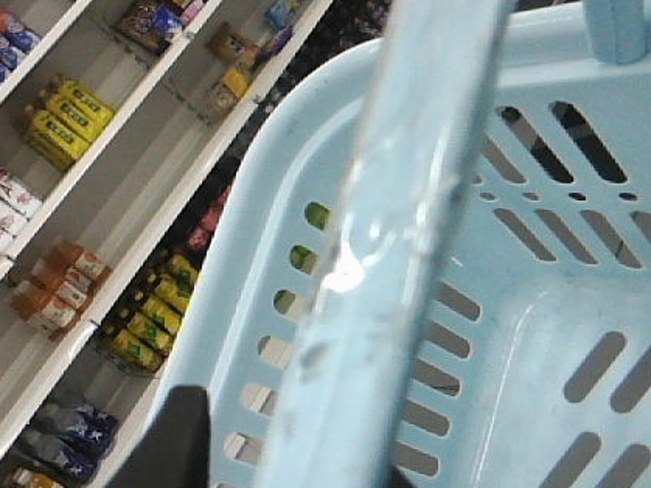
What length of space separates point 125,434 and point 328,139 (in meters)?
2.02

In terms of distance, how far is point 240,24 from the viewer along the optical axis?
270.9 cm

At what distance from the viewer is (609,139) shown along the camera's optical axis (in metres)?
0.23

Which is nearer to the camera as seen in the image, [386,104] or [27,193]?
[386,104]

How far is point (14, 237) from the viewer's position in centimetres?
202.0

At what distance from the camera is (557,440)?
0.31 meters

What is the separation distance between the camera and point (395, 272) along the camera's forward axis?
0.08m

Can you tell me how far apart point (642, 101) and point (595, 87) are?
1.2cm

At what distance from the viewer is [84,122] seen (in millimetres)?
2148

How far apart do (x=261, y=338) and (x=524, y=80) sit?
4.47 inches

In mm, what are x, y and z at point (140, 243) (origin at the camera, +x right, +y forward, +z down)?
(-539, 2210, -2)

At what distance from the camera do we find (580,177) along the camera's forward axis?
26.1 centimetres

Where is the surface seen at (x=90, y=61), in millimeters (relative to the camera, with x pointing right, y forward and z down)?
(-749, 2408, -585)

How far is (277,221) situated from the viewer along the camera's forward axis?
10.18 inches

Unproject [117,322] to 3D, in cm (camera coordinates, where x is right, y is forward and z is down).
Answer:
(-61.0, 221.6, 23.1)

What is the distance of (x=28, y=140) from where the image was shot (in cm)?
222.1

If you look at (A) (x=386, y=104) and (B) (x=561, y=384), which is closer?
(A) (x=386, y=104)

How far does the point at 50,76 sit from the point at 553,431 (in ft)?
7.51

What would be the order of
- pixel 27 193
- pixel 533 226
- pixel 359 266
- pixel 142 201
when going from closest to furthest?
pixel 359 266 < pixel 533 226 < pixel 27 193 < pixel 142 201

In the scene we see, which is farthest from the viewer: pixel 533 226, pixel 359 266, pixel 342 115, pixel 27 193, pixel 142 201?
pixel 142 201

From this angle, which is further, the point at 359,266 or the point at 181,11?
the point at 181,11

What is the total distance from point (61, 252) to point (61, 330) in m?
0.23

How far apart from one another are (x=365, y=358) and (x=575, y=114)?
0.18 metres
